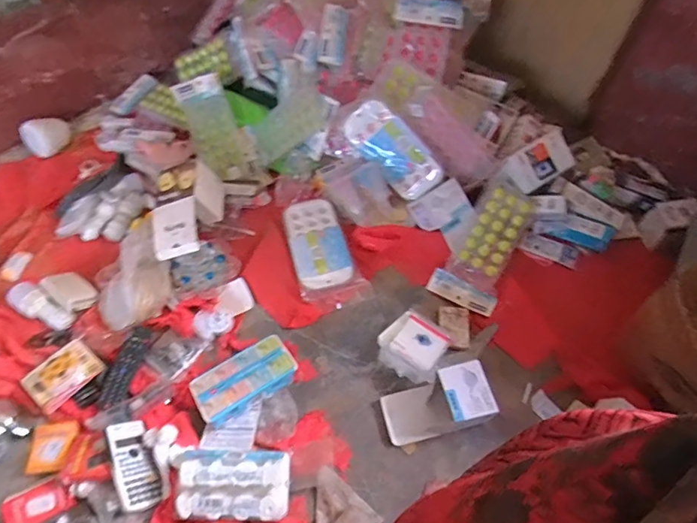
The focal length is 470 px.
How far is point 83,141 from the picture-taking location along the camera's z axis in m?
1.310

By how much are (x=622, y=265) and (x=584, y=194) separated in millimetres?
196

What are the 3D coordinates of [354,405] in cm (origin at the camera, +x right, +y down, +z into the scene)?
(1.2, 28.0, 91.3)

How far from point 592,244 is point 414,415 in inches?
23.41

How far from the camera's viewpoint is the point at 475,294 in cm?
102.0

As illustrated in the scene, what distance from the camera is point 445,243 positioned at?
1.059 meters

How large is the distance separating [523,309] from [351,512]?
549 millimetres

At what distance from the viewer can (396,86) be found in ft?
3.597

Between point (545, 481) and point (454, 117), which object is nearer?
point (545, 481)

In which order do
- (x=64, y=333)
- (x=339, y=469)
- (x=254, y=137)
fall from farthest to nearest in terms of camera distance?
(x=254, y=137) → (x=64, y=333) → (x=339, y=469)

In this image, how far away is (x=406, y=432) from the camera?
0.880 meters

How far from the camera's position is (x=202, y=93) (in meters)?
1.231

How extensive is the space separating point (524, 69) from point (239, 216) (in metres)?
0.951

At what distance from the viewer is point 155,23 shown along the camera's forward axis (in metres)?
1.343

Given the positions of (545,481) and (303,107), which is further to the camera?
(303,107)

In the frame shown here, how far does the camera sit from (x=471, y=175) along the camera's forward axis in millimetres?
1111

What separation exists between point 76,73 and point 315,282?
931 millimetres

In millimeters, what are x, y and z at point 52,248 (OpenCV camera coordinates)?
(-691, -31, 1095)

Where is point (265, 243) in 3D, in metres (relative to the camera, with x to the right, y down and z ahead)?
(-0.194, -0.041, 1.095)

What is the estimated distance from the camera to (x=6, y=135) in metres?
1.245

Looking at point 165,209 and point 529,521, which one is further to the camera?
point 165,209

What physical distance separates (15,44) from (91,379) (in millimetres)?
887

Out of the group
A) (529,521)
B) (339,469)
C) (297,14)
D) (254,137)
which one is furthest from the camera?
(254,137)
